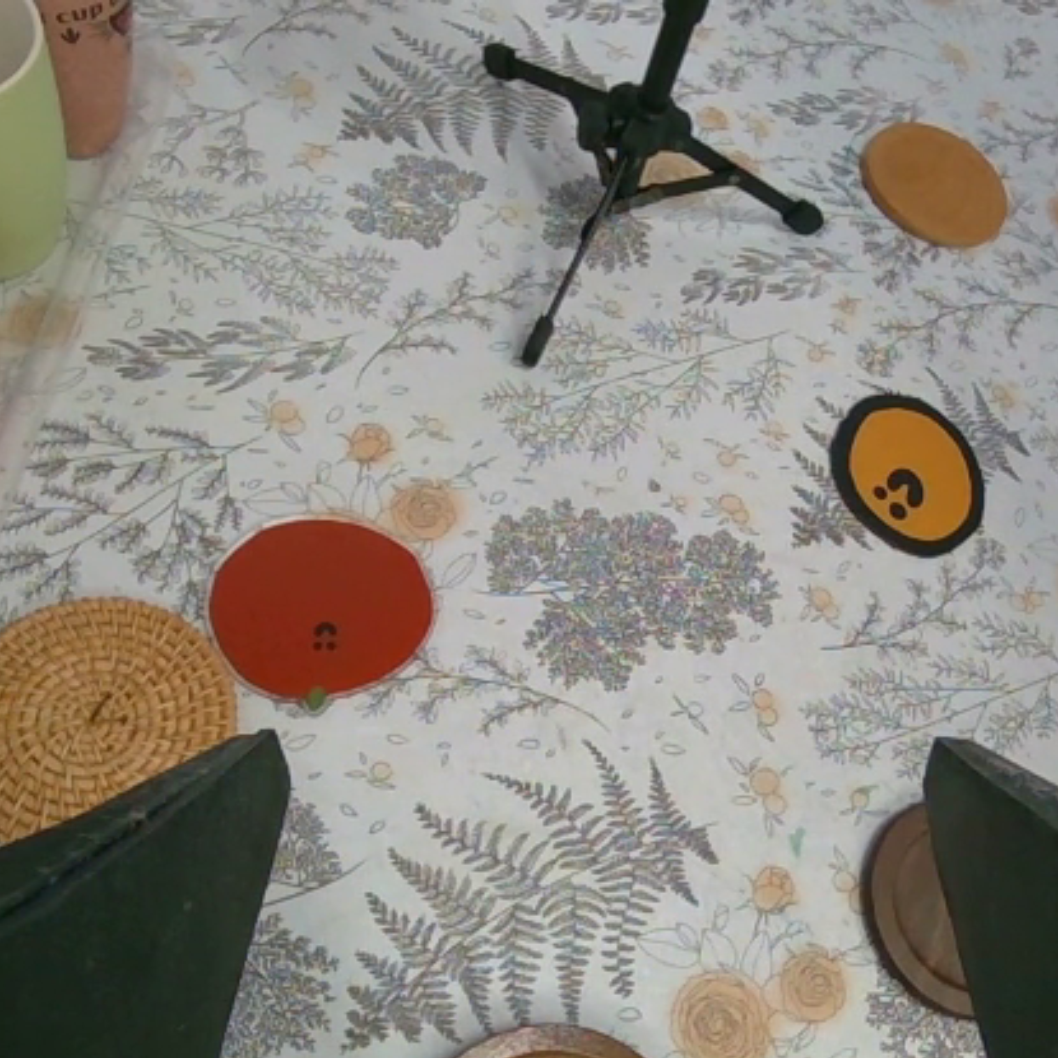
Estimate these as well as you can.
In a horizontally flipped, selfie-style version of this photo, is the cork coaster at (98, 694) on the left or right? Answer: right
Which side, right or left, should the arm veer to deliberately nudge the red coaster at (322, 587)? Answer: left
